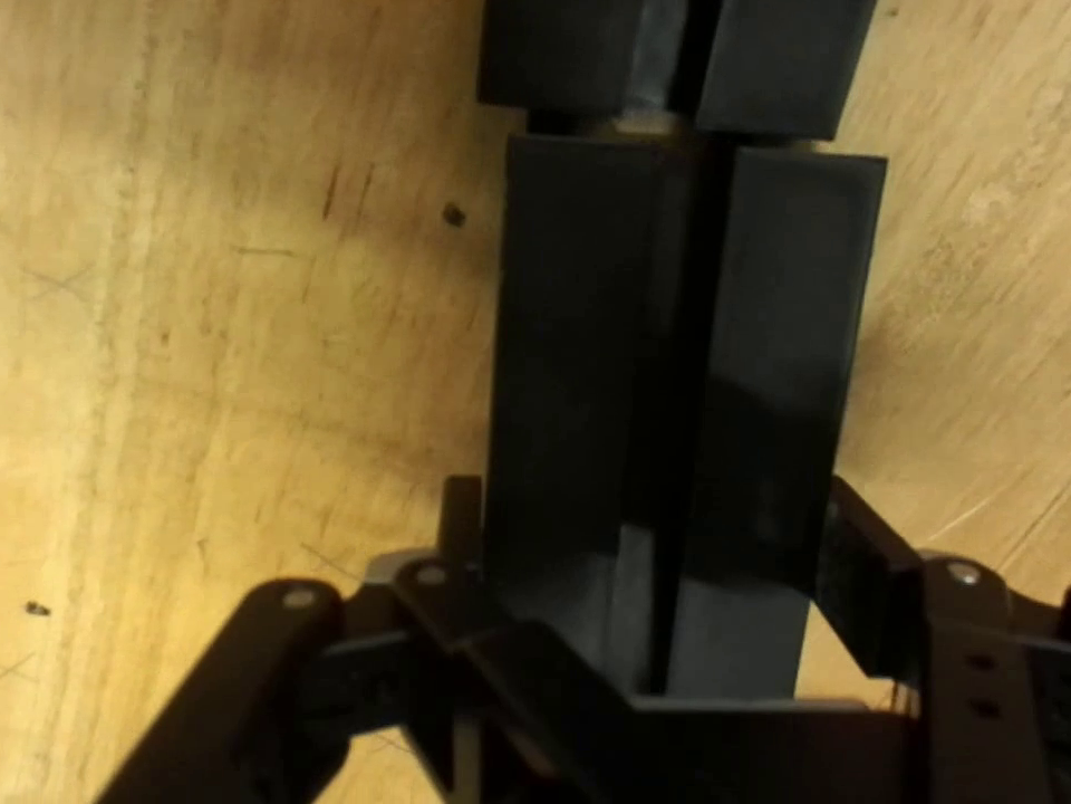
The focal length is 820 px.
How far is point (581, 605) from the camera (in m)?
0.152
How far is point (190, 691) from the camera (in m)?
0.096
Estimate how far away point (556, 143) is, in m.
0.127
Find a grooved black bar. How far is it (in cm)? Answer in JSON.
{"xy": [804, 199], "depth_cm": 13.2}
